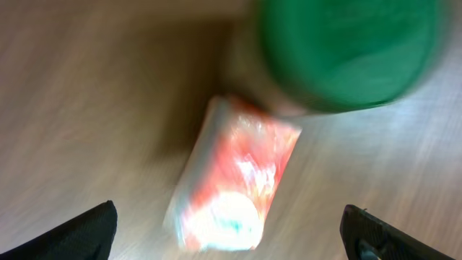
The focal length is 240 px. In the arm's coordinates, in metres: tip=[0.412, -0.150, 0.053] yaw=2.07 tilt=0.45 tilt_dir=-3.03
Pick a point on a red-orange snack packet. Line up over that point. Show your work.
Red-orange snack packet: at (221, 199)
Spot straight below the gripper: (217, 191)
Gap right in the image ≈ 0.002 m
Gap up in the image ≈ -0.005 m
Image right, in the arm's axes = (cos(yaw), sin(yaw)) = (cos(2.07), sin(2.07)) = (-0.479, 0.878)
Image up, in the arm's axes = (-sin(yaw), cos(yaw)) = (-0.878, -0.479)
Move = gap right * image right + gap up * image up = 0.002 * (-0.479, 0.878) + (-0.005) * (-0.878, -0.479) = (0.003, 0.004) m
Goal = tip + move = (0.412, -0.150) + (0.003, 0.004) = (0.415, -0.146) m
Length of the move = sqrt(0.003^2 + 0.004^2) = 0.005 m
Lined up already (within 0.02 m)? 0.005 < 0.02, so yes
